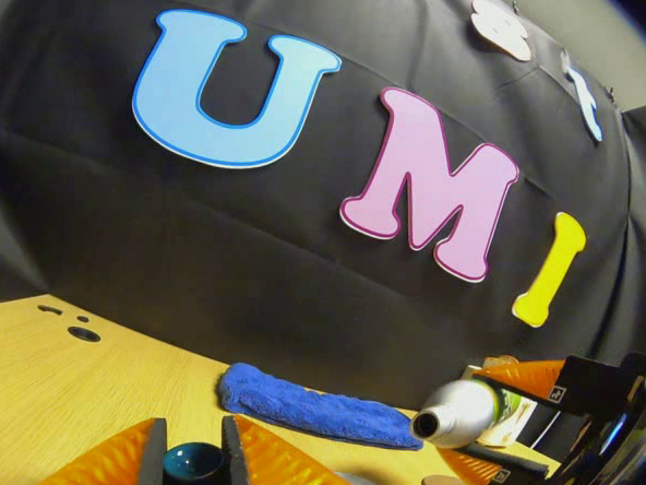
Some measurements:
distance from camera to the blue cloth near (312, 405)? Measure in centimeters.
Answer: 44.1 centimeters
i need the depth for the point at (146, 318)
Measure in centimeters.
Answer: 53.7 centimeters
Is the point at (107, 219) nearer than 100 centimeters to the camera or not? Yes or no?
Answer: Yes
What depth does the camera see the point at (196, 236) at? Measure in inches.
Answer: 20.9 inches
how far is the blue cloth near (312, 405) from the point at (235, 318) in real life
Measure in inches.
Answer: 8.7 inches
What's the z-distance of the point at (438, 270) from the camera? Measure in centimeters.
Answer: 63.3 centimeters
